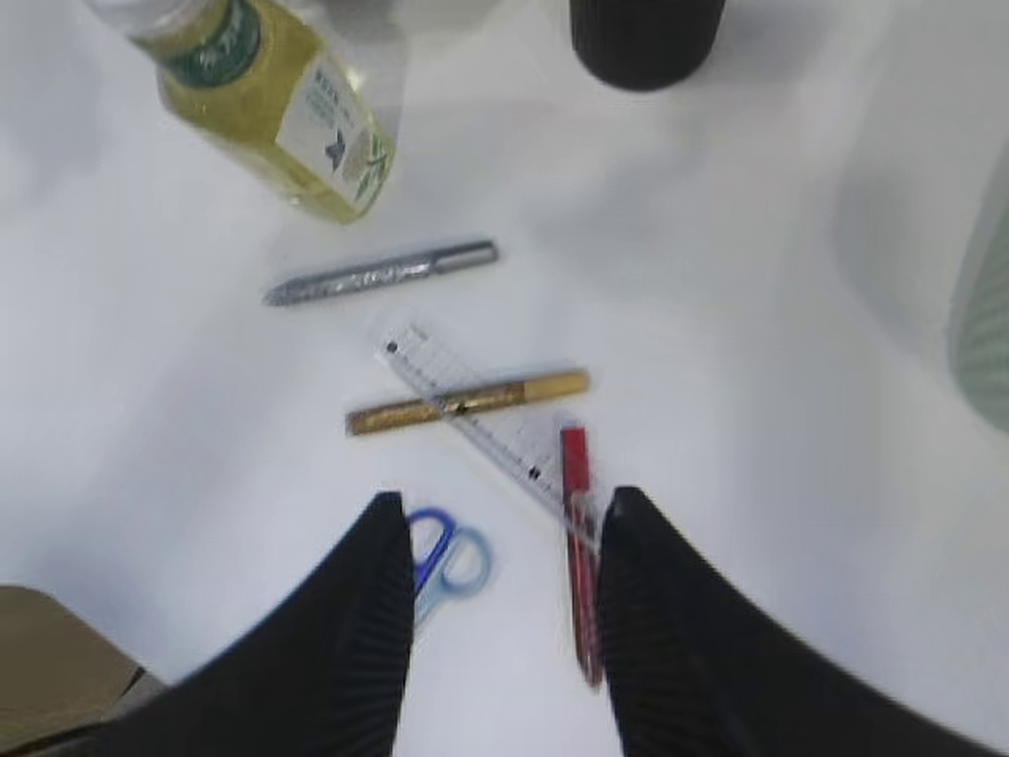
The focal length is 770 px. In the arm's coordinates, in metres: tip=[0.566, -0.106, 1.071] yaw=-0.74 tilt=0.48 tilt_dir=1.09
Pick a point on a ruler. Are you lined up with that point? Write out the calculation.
Ruler: at (475, 413)
Going straight down, the gripper lands at: (565, 417)
Gap right in the image ≈ -0.048 m
Gap up in the image ≈ 0.002 m
Image right, in the arm's axes = (cos(yaw), sin(yaw)) = (cos(-0.74), sin(-0.74)) = (0.738, -0.674)
Image up, in the arm's axes = (-sin(yaw), cos(yaw)) = (0.674, 0.738)
Move = gap right × image right + gap up × image up = -0.048 × (0.738, -0.674) + 0.002 × (0.674, 0.738) = (-0.034, 0.034) m
New position = tip + move = (0.566, -0.106) + (-0.034, 0.034) = (0.532, -0.072) m
Length of the move = √((-0.034)² + 0.034²) = 0.048 m
Lined up (within 0.02 m)? 0.048 ≥ 0.02, so no
